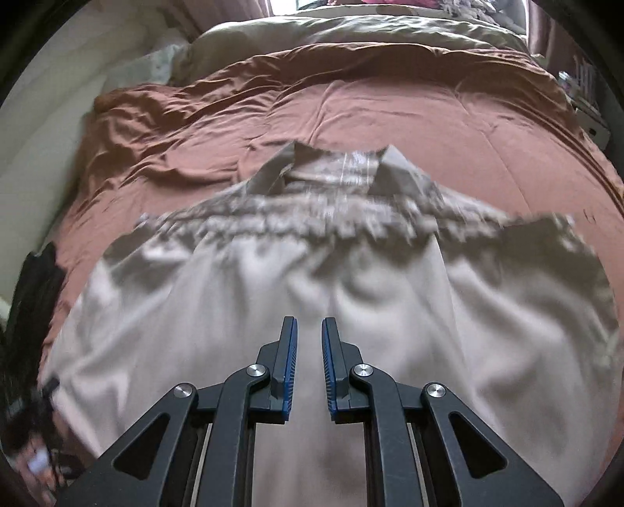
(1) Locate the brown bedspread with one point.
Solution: (390, 116)
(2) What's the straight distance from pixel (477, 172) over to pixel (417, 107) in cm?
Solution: ~20.5 cm
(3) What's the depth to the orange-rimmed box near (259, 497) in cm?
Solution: I can't find the orange-rimmed box in this picture.
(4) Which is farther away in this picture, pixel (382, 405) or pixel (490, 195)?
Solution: Pixel (490, 195)
